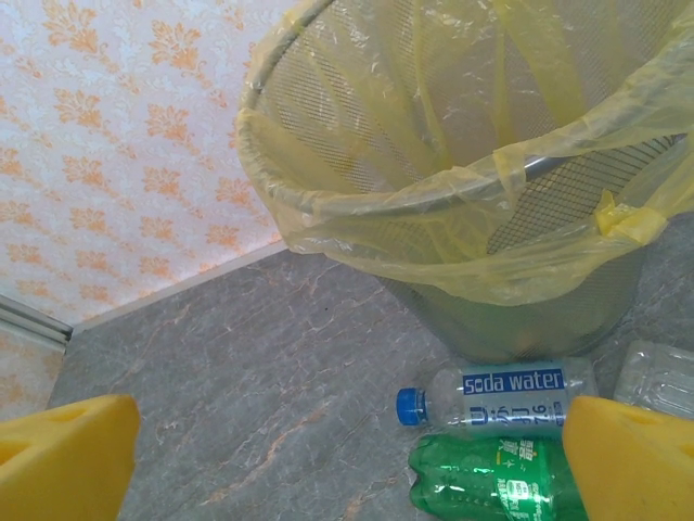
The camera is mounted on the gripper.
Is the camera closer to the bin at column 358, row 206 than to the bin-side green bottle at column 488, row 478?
yes
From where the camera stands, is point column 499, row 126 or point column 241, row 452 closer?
point column 499, row 126
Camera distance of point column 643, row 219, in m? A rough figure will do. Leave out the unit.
0.17
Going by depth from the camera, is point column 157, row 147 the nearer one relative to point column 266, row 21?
no
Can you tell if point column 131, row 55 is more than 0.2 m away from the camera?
yes
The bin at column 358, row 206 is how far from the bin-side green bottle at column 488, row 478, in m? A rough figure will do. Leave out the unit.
0.24
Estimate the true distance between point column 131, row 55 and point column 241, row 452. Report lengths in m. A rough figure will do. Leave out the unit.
0.44
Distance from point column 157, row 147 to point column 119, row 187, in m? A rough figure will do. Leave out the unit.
0.09
